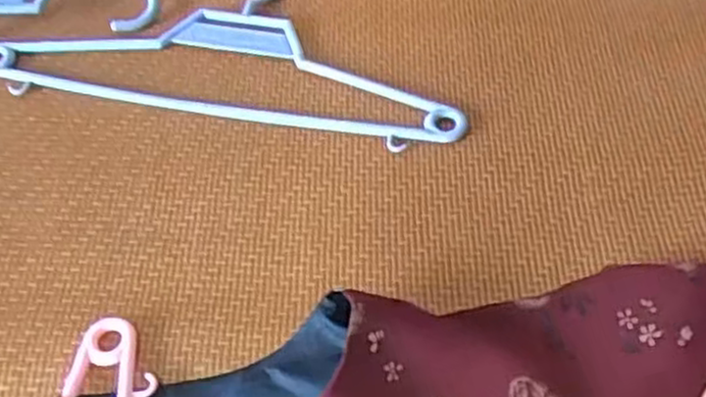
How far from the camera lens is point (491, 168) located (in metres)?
0.593

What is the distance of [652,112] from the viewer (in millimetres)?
612

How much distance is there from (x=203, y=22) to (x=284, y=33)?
0.237 feet

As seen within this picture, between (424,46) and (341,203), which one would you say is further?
(424,46)

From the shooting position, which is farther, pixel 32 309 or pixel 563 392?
pixel 32 309

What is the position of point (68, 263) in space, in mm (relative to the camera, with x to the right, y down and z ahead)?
(-205, 47, 560)

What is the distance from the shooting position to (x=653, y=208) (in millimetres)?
560

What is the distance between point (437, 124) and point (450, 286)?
144 mm

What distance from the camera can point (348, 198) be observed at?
1.926 ft

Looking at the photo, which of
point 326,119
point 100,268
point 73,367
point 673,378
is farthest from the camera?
point 326,119

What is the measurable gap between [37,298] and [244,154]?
0.186m

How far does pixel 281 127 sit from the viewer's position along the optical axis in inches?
24.72

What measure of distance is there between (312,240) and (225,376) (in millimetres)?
121

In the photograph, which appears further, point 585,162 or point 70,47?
point 70,47

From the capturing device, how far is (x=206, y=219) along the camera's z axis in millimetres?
581

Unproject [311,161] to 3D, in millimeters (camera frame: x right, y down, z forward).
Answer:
(-33, -29, 609)

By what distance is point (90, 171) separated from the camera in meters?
0.608

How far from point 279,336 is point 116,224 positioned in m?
0.161

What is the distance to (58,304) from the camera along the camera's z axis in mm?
538

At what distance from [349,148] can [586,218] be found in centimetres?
19.1

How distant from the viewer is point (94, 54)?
672mm

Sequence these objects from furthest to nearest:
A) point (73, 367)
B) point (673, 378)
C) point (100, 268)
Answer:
point (100, 268), point (73, 367), point (673, 378)

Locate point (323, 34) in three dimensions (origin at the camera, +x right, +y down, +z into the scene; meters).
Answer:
(-0.026, -0.146, 0.697)
